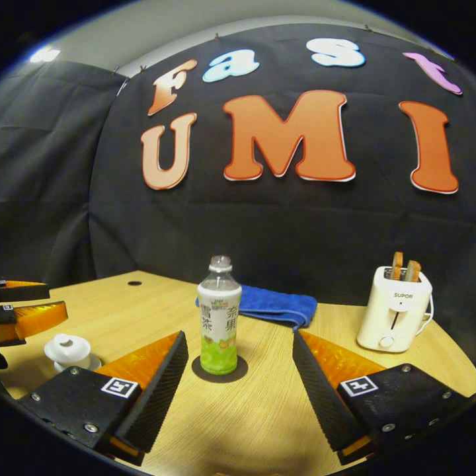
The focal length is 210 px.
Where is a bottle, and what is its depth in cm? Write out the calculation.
Location: (218, 317)
Edge pixels: (200, 315), (238, 315)
Span in the image = 238 - 200 = 38 px
Actual span ≈ 4.9 cm
Distance from the camera = focal length × actual span / span in the image = 210 × 4.9 / 38 = 27.1 cm
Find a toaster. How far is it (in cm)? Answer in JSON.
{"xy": [395, 316], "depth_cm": 28.4}
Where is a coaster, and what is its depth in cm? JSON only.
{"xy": [220, 378], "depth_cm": 26.7}
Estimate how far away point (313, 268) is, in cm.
57.8
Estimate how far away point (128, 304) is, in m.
0.510
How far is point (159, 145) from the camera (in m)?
0.744
